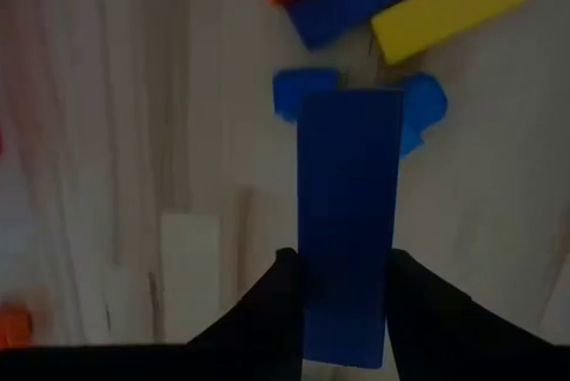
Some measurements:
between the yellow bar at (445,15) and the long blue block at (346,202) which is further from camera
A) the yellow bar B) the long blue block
A
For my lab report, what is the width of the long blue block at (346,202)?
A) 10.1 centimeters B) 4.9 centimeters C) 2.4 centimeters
C
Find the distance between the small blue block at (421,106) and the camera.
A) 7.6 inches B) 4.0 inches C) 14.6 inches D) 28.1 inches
A
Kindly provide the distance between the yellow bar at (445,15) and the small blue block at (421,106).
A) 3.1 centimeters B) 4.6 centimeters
B
